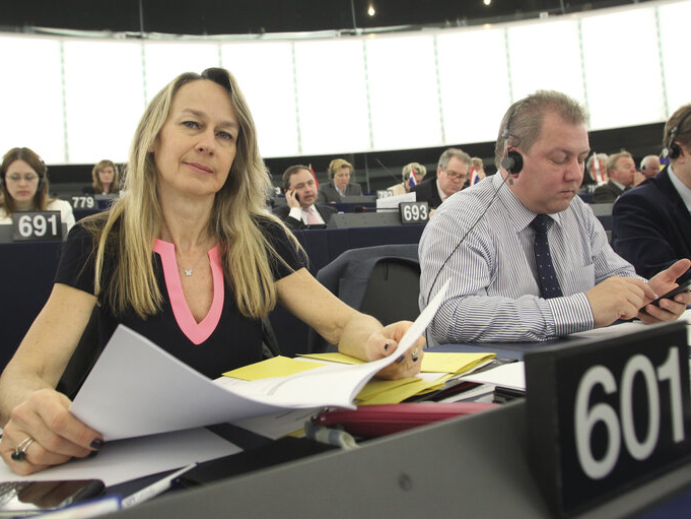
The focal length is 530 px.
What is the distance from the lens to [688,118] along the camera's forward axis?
1.93 metres

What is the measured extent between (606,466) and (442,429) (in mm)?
133

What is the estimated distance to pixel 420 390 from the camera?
62 centimetres

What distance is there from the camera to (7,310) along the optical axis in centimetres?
224

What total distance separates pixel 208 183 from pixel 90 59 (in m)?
8.26

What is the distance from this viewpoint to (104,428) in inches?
21.3

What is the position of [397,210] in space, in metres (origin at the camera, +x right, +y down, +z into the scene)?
(0.35, -0.33, 3.58)

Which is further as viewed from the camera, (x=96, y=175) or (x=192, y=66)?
(x=192, y=66)

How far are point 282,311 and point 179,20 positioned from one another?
753cm

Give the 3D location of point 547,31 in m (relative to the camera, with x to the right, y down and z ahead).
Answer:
(3.33, -3.75, 8.67)

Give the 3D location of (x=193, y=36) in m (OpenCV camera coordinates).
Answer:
(-2.46, -3.62, 8.59)

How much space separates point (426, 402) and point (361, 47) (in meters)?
9.18

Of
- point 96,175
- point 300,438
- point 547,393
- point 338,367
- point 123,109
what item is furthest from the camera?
point 123,109

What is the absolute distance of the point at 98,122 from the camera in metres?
8.14

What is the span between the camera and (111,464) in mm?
524

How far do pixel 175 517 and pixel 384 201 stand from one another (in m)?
3.51

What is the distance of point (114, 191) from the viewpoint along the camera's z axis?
6.21m

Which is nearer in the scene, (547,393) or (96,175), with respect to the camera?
(547,393)

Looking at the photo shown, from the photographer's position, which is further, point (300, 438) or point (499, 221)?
point (499, 221)

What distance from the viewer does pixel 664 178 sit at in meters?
2.01

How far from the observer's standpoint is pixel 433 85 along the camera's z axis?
356 inches

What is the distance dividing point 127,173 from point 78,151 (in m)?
7.76

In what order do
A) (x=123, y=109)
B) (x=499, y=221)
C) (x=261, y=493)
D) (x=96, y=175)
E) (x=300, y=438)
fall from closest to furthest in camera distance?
(x=261, y=493), (x=300, y=438), (x=499, y=221), (x=96, y=175), (x=123, y=109)
